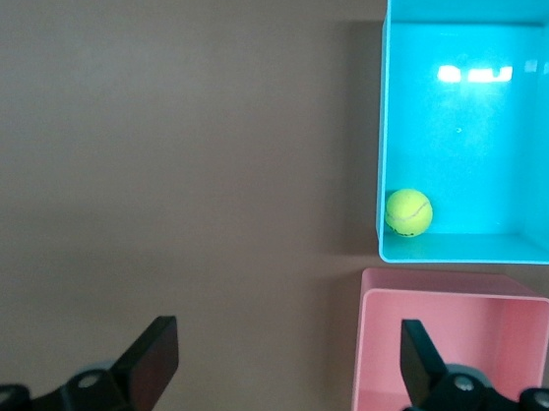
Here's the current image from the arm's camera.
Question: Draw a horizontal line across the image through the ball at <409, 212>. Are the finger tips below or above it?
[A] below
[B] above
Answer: [A] below

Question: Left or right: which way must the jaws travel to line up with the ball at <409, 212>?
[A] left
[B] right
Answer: [B] right

